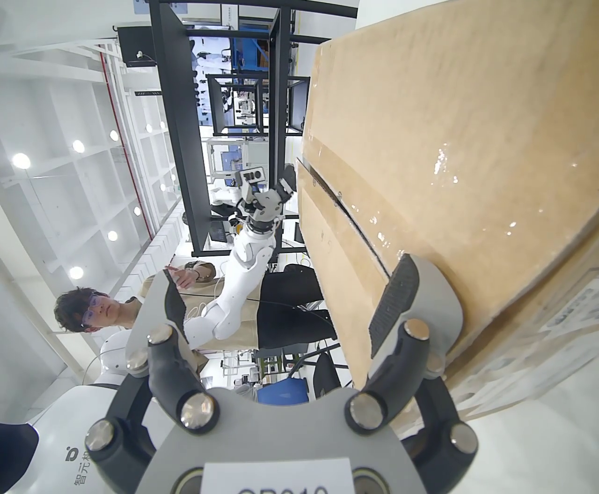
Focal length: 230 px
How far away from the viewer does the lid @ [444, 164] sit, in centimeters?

~8.5 centimeters

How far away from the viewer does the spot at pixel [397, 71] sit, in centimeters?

~11.0 centimeters

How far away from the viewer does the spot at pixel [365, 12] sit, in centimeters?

~43.8 centimeters

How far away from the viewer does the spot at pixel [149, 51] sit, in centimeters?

~272.7 centimeters

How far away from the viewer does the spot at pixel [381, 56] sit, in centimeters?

~12.2 centimeters

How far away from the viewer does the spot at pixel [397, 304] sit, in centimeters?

~8.4 centimeters

